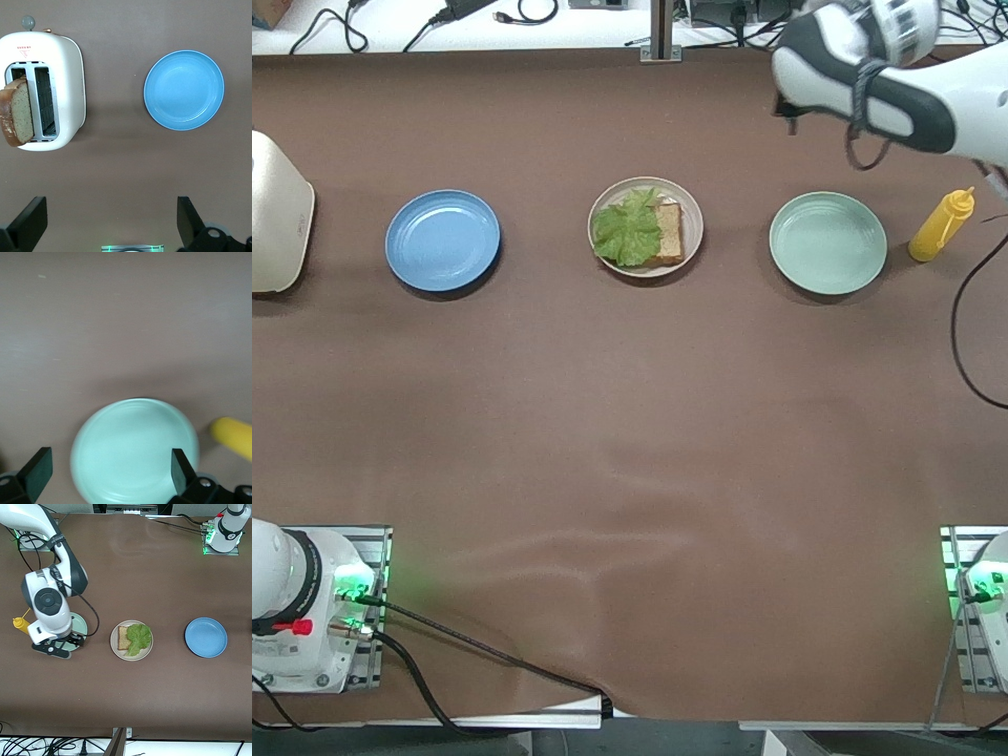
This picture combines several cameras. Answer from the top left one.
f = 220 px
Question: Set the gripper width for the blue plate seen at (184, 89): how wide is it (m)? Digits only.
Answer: 0.198

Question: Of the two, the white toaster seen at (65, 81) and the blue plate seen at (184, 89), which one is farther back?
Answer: blue plate

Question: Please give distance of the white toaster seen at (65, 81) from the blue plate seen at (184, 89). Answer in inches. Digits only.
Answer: 11.9

